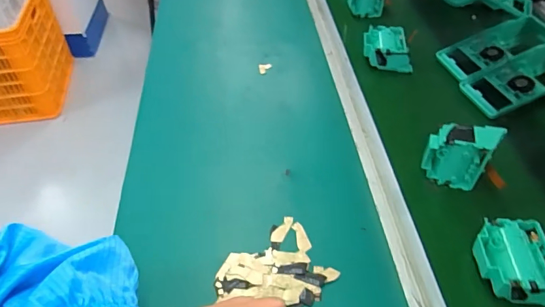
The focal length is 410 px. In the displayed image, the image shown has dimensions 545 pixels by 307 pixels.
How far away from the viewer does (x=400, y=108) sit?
2.278 ft

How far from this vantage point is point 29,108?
164.7 centimetres

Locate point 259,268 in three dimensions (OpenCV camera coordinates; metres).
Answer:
(-0.013, 0.119, 0.426)

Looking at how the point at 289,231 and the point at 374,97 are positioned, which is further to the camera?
the point at 374,97

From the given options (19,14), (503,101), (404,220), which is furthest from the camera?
(19,14)

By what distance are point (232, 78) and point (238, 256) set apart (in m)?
0.321

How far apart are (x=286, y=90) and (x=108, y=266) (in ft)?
1.247

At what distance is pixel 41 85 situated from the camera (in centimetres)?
161.5

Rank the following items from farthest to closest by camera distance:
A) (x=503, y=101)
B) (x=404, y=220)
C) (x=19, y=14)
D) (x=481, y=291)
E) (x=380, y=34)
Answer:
(x=19, y=14) → (x=380, y=34) → (x=503, y=101) → (x=404, y=220) → (x=481, y=291)

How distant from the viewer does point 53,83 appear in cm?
171.1

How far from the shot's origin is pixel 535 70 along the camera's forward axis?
2.176ft

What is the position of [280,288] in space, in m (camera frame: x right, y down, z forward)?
(0.007, 0.135, 0.412)

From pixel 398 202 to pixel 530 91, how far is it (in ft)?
0.958

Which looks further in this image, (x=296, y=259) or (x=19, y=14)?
(x=19, y=14)

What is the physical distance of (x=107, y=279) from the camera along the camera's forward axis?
1.150ft

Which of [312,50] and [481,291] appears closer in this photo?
[481,291]

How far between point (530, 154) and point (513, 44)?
287 mm

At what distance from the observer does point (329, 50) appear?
710 millimetres

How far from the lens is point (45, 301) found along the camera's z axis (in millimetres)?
306

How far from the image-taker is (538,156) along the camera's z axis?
1.732 feet

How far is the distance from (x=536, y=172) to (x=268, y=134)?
13.54 inches

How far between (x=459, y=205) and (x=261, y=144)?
10.58 inches

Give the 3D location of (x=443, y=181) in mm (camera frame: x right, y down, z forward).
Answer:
(208, 34, 502)
